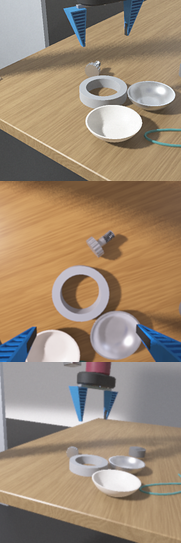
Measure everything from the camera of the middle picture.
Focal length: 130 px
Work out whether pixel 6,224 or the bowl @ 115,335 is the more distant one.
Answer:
the bowl @ 115,335
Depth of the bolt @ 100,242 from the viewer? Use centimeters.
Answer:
about 23.3 cm
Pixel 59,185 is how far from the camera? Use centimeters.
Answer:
about 23.9 cm
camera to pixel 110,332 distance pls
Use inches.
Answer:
about 11.1 in
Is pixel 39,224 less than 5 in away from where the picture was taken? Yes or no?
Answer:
no
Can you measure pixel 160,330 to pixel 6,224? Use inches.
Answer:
about 14.8 in
